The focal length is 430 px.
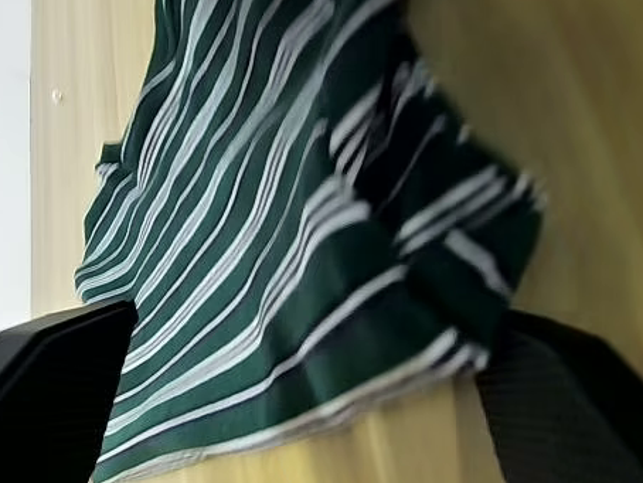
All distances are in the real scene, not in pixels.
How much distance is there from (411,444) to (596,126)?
86 mm

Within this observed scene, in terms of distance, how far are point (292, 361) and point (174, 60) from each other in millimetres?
193

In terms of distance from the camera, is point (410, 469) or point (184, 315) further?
point (184, 315)

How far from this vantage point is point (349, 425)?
0.428 feet

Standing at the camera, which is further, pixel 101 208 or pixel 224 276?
pixel 101 208

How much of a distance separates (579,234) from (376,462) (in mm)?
80

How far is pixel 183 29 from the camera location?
0.773 feet

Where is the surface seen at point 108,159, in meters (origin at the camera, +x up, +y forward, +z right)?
(0.064, 0.326, -0.167)

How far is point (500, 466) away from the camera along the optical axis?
89 millimetres

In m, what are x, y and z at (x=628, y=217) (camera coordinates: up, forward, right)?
(0.004, 0.090, 0.059)

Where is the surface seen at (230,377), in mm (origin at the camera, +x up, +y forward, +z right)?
(-56, 169, -37)

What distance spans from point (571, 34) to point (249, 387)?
0.142 m

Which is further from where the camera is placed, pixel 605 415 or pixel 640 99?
pixel 640 99

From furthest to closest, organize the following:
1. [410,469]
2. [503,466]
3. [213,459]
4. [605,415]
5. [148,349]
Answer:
[148,349], [213,459], [410,469], [503,466], [605,415]

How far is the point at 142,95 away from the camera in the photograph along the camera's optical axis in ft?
0.928

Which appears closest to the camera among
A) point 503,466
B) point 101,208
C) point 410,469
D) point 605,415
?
point 605,415

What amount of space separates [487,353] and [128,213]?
260 mm

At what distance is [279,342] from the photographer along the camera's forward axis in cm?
14.8

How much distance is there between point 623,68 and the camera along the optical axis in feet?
0.309

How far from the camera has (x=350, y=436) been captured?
130mm

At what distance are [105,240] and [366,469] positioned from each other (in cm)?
26.6

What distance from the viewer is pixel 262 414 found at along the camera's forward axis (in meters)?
0.153

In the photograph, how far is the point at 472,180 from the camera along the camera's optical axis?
106mm
